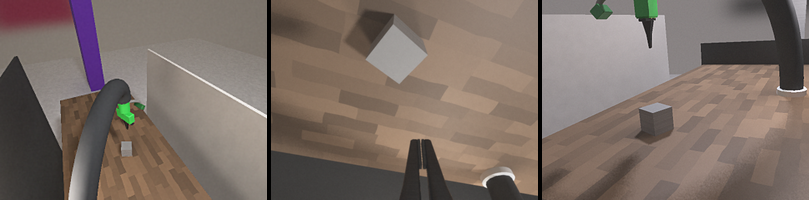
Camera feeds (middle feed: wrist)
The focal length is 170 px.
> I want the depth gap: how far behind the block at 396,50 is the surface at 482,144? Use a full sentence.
In this image, the surface at 482,144 is behind the block at 396,50 by roughly 20.7 centimetres.
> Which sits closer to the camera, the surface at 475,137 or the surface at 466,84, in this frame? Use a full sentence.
Weighing the surface at 475,137 against the surface at 466,84 for camera distance, the nearer is the surface at 466,84.
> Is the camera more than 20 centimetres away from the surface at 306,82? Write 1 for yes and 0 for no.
1
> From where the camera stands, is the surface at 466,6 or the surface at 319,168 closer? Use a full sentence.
Of the two, the surface at 466,6 and the surface at 319,168, the one nearest the camera is the surface at 466,6.
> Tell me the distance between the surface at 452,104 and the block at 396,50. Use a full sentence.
The segment joining the surface at 452,104 and the block at 396,50 has a length of 18.2 centimetres.
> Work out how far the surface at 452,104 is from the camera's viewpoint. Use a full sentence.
By my estimate, the surface at 452,104 is 35.2 centimetres from the camera.
